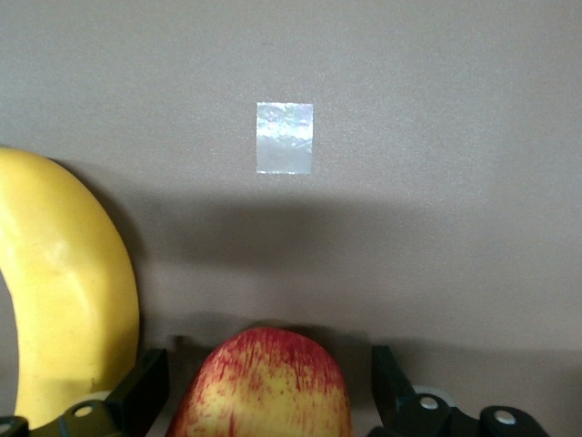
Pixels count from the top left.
Prompt: If a person has spotted the banana at pixel (66, 291), is looking leftward in the picture the right advice for finding the apple at pixel (262, 385)?
Response: no

Prompt: From the camera's view, can you rule out the banana at pixel (66, 291) being to the left of the apple at pixel (262, 385)?
Response: no

Prompt: Cutting away the image from the top down, is the apple at pixel (262, 385) gone before the banana at pixel (66, 291)?
Response: no

